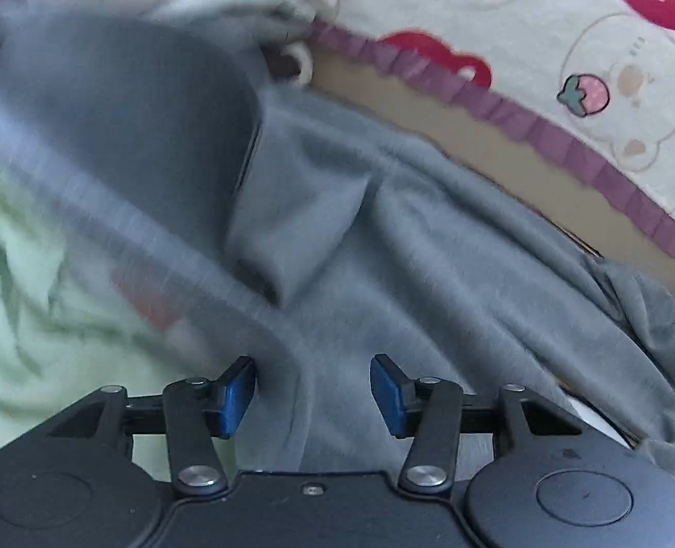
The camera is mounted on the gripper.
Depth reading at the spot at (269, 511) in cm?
4.9 cm
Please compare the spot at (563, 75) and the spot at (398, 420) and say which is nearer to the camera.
the spot at (398, 420)
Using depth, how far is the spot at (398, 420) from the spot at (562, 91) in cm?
52.3 cm
